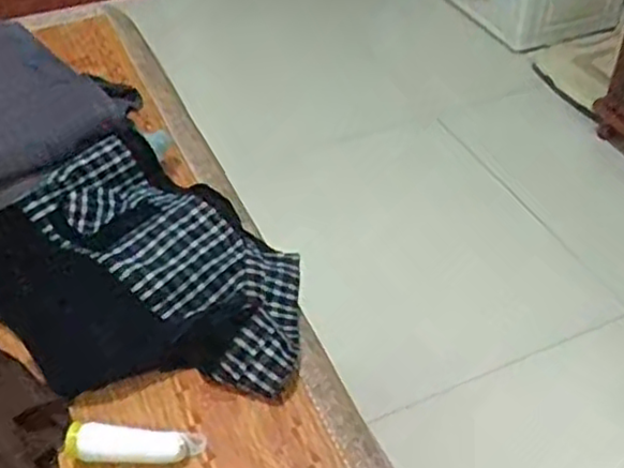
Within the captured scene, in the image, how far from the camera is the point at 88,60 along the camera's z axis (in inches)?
52.07

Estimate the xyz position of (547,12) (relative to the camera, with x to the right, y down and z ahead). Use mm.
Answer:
(633, -596, 1925)

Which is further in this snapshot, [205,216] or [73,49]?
[73,49]

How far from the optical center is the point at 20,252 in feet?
2.87

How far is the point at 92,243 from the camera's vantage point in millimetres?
855

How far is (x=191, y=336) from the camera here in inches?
33.08

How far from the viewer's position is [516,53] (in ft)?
6.88

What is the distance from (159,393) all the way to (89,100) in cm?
41.8

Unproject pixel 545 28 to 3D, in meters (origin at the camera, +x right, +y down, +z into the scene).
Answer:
(0.644, -0.567, 1.974)

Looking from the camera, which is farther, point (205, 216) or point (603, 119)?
point (603, 119)

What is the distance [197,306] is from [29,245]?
217 mm

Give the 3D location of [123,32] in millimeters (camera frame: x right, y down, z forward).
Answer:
(-353, -378, 1384)

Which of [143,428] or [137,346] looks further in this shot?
[137,346]

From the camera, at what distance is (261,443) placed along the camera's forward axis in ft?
2.49

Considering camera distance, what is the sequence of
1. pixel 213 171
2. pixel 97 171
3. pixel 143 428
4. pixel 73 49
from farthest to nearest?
1. pixel 73 49
2. pixel 213 171
3. pixel 97 171
4. pixel 143 428

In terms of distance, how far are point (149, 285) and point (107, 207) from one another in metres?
0.16

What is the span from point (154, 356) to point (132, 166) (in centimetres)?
26.8

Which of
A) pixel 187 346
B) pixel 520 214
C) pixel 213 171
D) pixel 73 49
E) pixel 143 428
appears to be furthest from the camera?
pixel 520 214

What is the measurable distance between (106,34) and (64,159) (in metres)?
0.51

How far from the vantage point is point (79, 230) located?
912 mm

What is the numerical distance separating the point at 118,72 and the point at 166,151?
242mm

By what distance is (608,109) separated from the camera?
1.70m

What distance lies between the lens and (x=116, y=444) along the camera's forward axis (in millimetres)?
733
